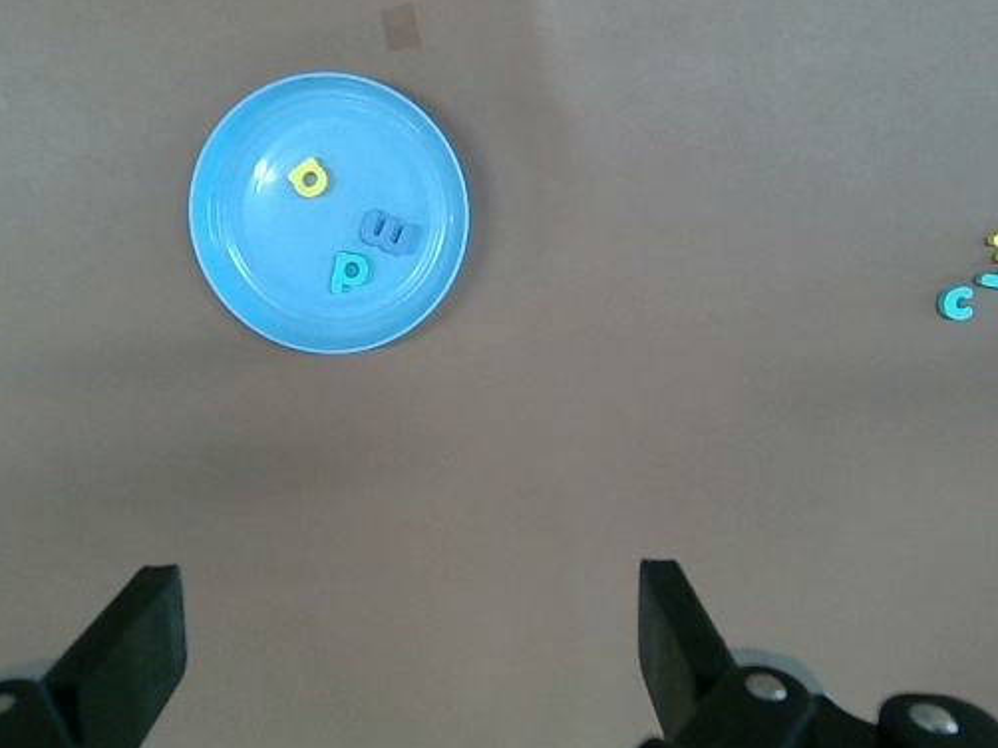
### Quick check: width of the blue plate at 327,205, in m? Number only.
0.196

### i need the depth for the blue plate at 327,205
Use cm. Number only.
56.2

